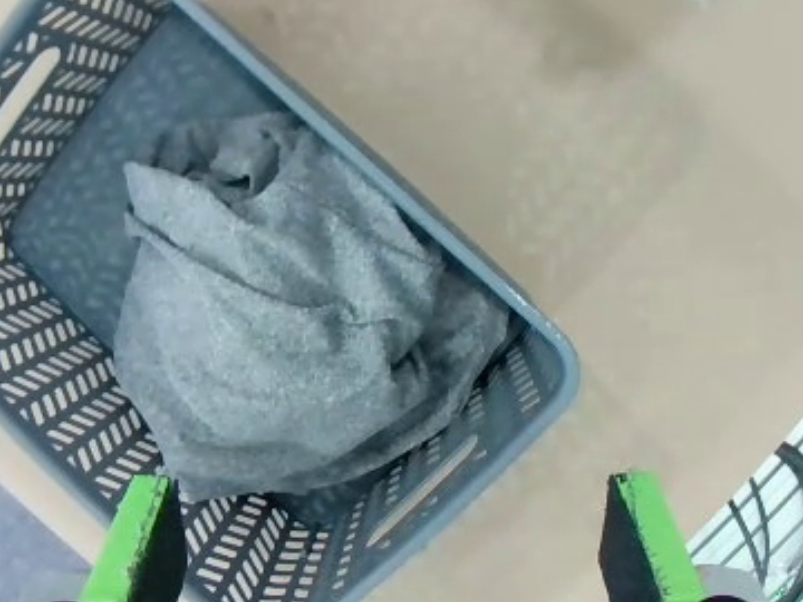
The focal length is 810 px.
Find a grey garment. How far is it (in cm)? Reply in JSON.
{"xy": [302, 340], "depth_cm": 39.1}
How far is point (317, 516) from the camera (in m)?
0.482
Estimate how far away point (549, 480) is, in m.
0.463
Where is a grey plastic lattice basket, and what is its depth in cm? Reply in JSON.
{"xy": [3, 261], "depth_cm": 47.4}
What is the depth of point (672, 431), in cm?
44.9
